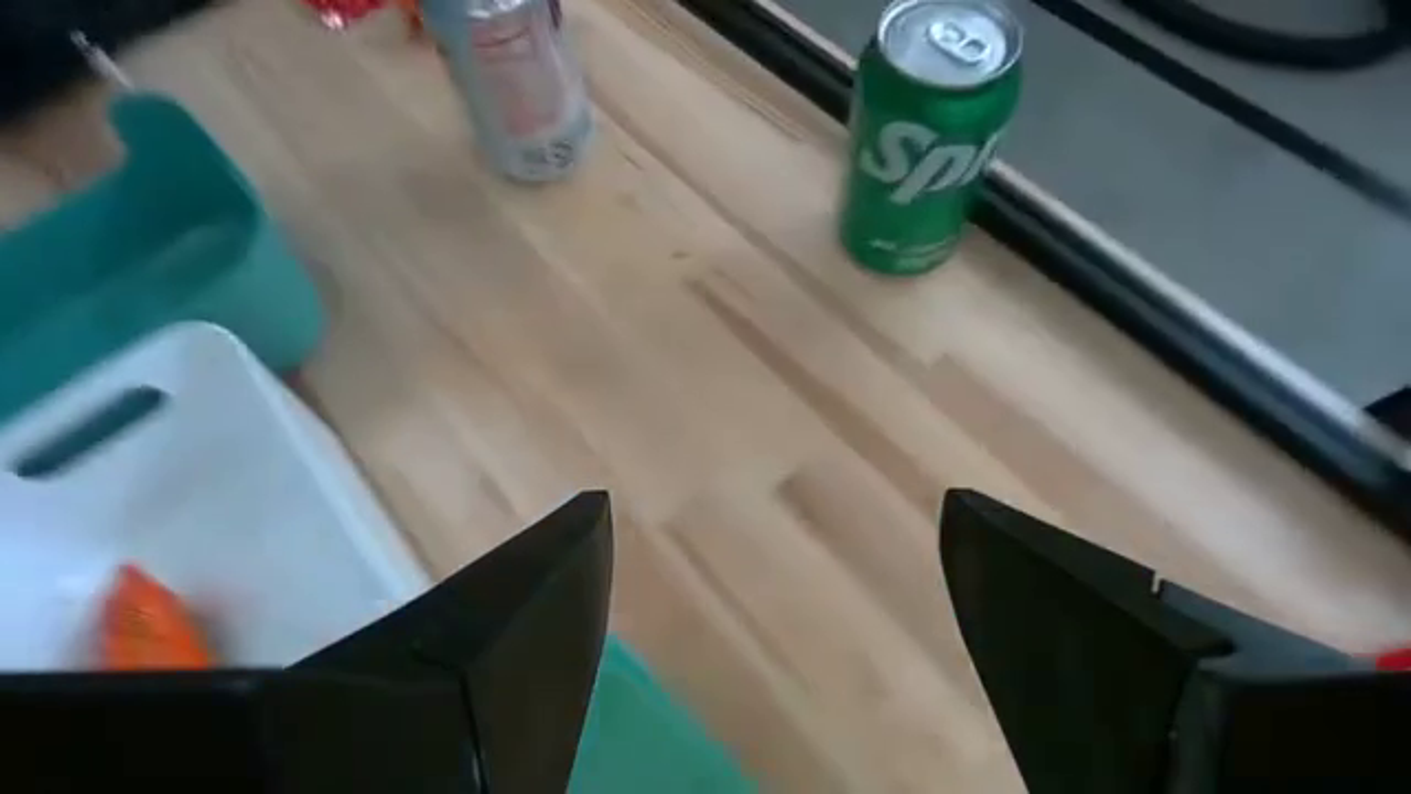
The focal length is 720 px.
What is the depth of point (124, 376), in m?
0.281
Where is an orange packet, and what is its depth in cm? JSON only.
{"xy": [148, 636], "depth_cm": 27.6}
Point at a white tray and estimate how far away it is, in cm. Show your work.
Location: (217, 495)
Edges: (208, 324), (214, 648)
Size in pixels = sqrt((214 - 208)^2 + (648 - 324)^2) = 324 px
Actual size: about 14.0 cm
Depth = focal length * actual size / size in pixels = 720 * 14.0 / 324 = 31.1 cm
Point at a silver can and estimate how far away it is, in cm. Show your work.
Location: (516, 76)
Edges: (464, 99), (574, 60)
Size in pixels = sqrt((574 - 464)^2 + (99 - 60)^2) = 117 px
Actual size: about 5.8 cm
Depth = focal length * actual size / size in pixels = 720 * 5.8 / 117 = 35.7 cm
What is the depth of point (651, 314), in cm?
36.9
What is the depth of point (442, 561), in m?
0.319
